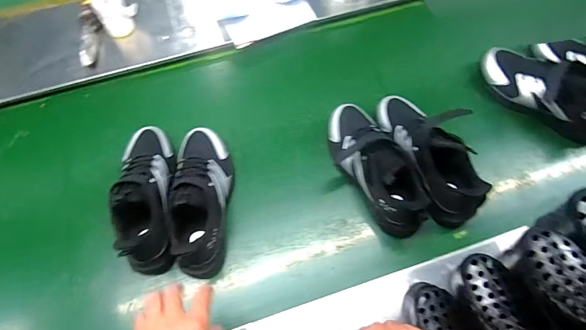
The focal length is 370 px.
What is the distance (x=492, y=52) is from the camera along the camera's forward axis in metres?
0.770

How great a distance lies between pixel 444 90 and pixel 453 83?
0.082ft

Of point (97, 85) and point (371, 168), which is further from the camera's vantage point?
point (97, 85)

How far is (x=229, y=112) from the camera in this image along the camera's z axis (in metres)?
0.784

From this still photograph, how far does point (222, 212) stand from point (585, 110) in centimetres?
69.0

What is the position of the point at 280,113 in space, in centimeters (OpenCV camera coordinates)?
(-2.8, -10.9, 79.7)

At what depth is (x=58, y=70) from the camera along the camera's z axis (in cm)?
83.6

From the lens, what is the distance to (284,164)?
0.731 metres

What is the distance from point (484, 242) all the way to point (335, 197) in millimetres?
276

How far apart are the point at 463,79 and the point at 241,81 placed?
48.5 cm

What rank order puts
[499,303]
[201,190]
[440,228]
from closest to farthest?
[499,303] → [201,190] → [440,228]

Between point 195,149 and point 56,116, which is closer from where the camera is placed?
point 195,149

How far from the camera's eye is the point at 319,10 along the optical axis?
915mm

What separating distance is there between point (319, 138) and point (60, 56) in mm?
606

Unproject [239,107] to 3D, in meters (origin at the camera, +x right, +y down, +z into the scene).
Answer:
(-0.114, -0.123, 0.796)

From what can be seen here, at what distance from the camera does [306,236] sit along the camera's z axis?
0.671 metres

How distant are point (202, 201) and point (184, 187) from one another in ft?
0.119

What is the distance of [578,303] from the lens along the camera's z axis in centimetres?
40.9

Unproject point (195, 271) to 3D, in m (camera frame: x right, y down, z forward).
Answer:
(-0.153, 0.167, 0.589)

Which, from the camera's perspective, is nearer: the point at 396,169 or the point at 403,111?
the point at 396,169

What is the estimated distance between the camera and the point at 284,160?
0.735 m

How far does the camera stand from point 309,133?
2.521 feet

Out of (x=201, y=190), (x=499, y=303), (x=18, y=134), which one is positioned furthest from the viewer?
(x=18, y=134)
